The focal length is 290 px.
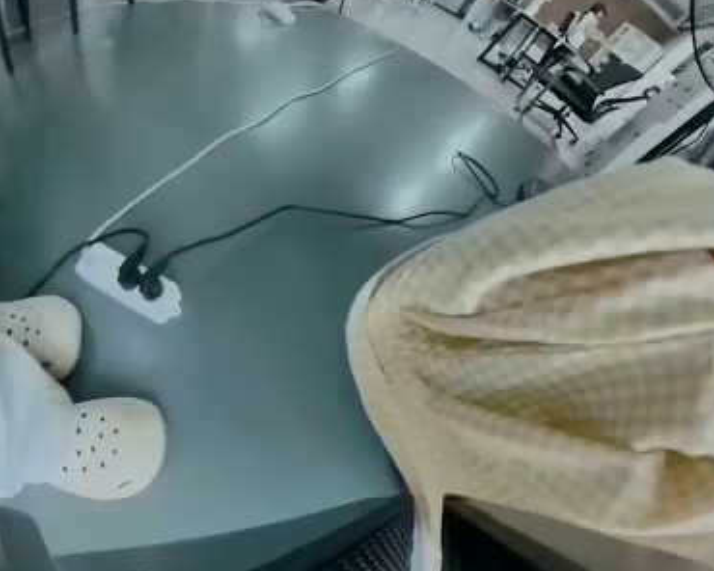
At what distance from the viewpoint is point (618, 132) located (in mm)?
1696

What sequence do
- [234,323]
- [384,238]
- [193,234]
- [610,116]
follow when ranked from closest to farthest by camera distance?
1. [234,323]
2. [193,234]
3. [384,238]
4. [610,116]

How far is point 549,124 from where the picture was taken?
240.9 centimetres

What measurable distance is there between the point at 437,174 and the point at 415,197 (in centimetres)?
13.9

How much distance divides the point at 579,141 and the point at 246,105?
131.28 inches

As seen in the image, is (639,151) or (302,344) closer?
(302,344)

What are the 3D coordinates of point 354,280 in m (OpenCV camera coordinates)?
(-0.005, -0.008, 0.508)

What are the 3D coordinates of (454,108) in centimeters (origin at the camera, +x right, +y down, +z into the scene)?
(33.5, -69.4, 104.0)

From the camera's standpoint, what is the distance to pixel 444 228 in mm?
641

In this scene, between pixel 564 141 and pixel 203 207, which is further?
pixel 564 141

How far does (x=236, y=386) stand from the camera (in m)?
0.384

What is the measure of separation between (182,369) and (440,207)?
604 mm

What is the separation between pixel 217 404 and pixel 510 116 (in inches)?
62.82

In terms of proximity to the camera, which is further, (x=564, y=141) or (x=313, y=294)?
(x=564, y=141)

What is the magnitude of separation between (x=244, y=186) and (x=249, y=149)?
11.6 centimetres

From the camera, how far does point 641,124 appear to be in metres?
1.305

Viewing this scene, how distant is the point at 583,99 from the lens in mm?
1683

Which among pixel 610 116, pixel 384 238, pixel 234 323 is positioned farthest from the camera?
pixel 610 116

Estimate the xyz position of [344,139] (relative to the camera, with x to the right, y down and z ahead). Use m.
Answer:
(-0.040, -0.358, 0.722)

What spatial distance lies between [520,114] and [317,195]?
251.4 cm

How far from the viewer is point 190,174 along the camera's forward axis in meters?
0.554

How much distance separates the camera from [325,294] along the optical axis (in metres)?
0.484

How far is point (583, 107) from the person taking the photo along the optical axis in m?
1.699
